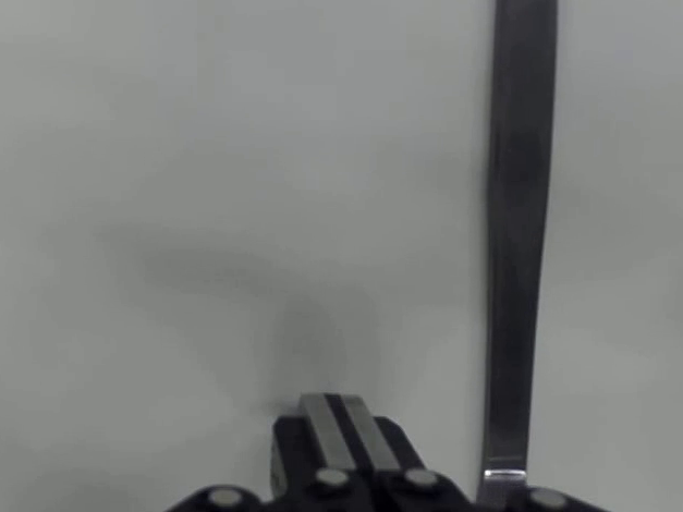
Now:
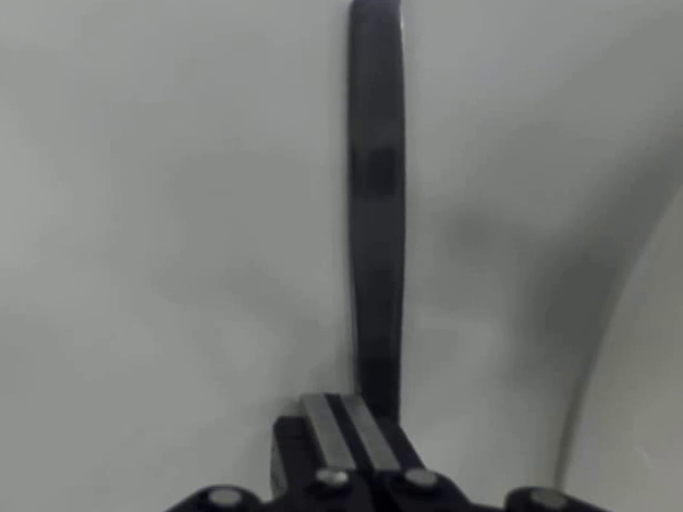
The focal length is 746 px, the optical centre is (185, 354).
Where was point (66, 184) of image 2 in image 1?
[357, 136]
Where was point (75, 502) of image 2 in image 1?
hidden
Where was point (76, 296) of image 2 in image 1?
[365, 251]
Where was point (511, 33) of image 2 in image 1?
out of view
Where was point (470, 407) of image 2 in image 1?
out of view
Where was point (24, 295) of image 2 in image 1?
[311, 253]
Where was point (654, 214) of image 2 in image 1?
out of view
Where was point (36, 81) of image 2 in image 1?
[327, 32]
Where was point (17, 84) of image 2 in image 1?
[308, 38]
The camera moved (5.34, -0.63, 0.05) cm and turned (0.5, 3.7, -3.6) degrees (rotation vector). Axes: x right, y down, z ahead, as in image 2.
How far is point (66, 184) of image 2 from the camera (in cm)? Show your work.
In image 1: (357, 136)
Lens distortion: small
Without the rotation = (357, 136) rotated by (-0.5, -3.7, 3.6) degrees = (319, 155)
Disparity in x = 319 - 66 = 253 px
Pixels from centre = 319 - 185 = 134 px
Depth = (focal length · move right - pixels from centre · move ahead) / disparity = (746 · 5.34 - 134 · 0.05) / 253 = (3983.64 - 6.7) / 253 = 3976.94 / 253 = 15.7 cm
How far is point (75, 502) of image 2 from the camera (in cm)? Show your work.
In image 1: hidden, so can't triangulate
Depth ≈ 17.4 cm
